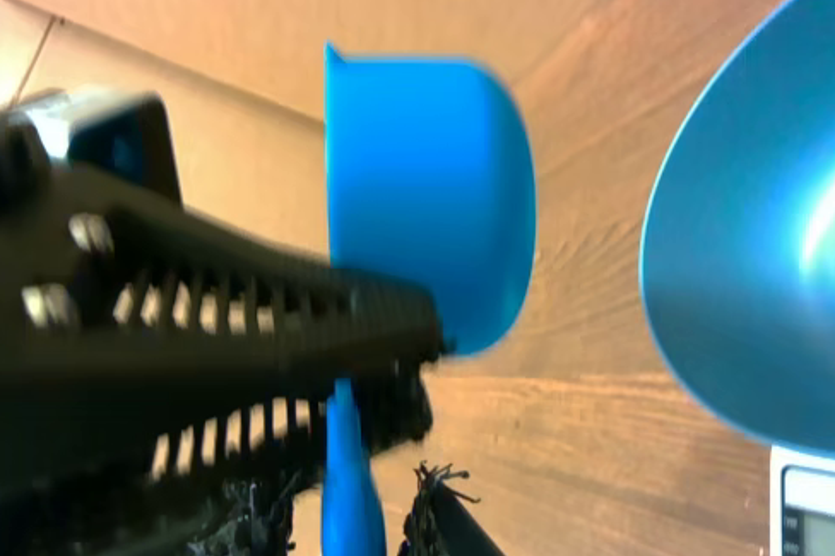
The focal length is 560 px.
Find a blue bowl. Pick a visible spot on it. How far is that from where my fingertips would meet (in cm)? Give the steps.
Where the fingertips would meet: pixel (355, 504), depth ≈ 9.5 cm
Blue bowl: pixel (432, 183), depth ≈ 10.7 cm
Ahead = object depth − fingertip depth = 10.7 − 9.5 = 1.2 cm
Right of the fingertips ≈ 1.5 cm
Down from the fingertips ≈ -5.7 cm
Straight-line distance = √(ahead² + right² + down²) = √(1.2² + 1.5² + (-5.7)²) = 6.0 cm
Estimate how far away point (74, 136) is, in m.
0.12
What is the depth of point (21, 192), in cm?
9.1
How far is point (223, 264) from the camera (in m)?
0.10
